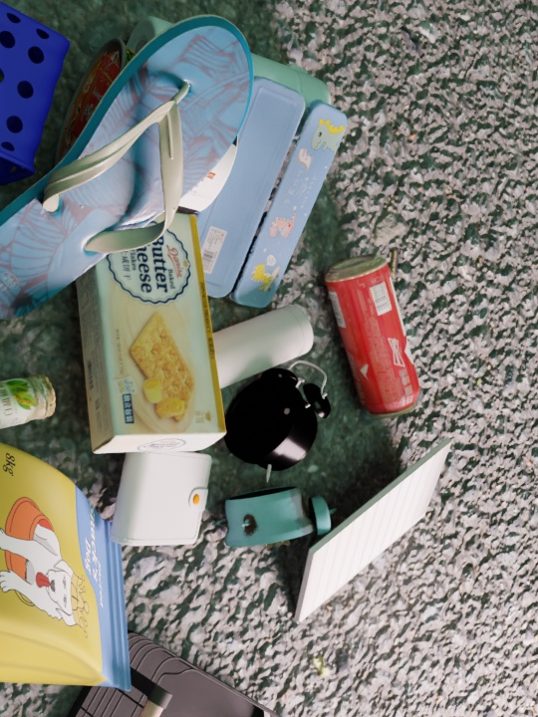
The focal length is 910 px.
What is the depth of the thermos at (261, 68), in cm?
86.2
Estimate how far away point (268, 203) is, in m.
0.850
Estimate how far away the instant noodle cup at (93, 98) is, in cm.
77.7
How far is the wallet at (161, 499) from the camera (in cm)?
83.4
